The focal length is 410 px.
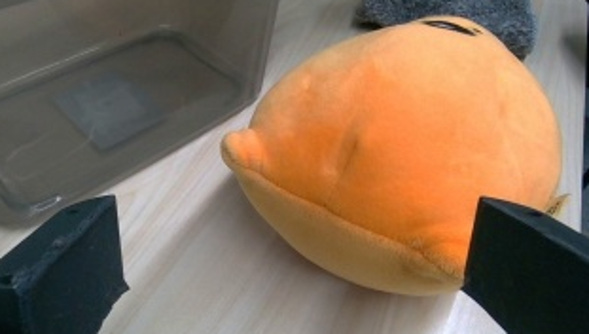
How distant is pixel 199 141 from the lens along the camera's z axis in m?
0.262

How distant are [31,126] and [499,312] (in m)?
0.185

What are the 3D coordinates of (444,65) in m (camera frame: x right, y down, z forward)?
(0.056, -0.038, 0.162)

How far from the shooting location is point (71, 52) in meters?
0.163

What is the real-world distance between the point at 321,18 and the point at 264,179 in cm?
26.4

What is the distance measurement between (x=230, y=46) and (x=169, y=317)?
0.494 ft

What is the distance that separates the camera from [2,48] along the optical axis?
0.464 ft

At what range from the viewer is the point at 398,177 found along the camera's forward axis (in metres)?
0.144

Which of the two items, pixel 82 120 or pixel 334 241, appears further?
pixel 82 120

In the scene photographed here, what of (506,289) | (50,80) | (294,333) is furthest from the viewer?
(294,333)

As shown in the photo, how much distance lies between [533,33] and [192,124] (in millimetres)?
282

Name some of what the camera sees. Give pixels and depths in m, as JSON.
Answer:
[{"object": "orange plush", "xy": [413, 139], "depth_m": 0.147}]

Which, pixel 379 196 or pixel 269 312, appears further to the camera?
pixel 269 312

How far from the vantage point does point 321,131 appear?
155 millimetres

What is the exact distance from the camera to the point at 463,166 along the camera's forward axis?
5.72 inches

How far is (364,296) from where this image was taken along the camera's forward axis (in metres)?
0.204

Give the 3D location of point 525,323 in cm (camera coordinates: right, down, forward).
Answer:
(4.3, 2.9, 7.9)

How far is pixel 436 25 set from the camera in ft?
0.605
